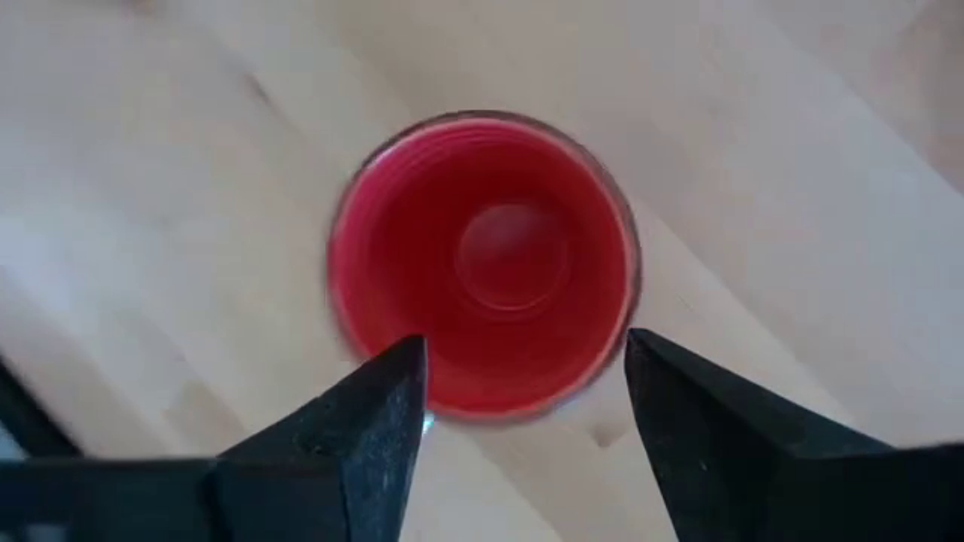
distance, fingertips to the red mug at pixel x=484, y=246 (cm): 11.0
